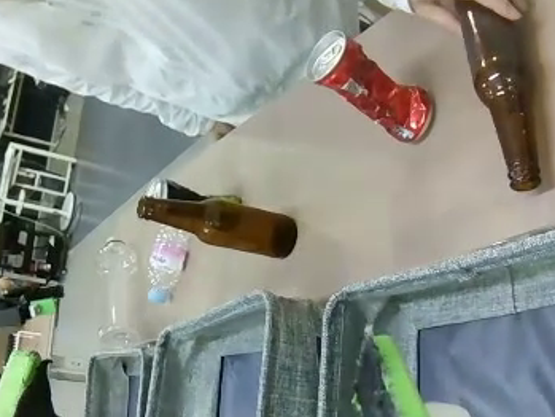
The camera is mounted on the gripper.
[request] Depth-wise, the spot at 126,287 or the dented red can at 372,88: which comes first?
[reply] dented red can at 372,88
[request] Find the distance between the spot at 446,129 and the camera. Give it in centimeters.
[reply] 52.4
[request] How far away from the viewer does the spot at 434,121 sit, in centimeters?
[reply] 53.7
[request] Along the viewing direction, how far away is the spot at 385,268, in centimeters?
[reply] 55.5
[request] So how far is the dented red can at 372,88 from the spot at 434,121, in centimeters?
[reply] 7.5
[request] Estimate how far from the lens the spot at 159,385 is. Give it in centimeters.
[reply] 73.1
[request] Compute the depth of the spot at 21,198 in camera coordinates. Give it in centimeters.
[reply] 527.8
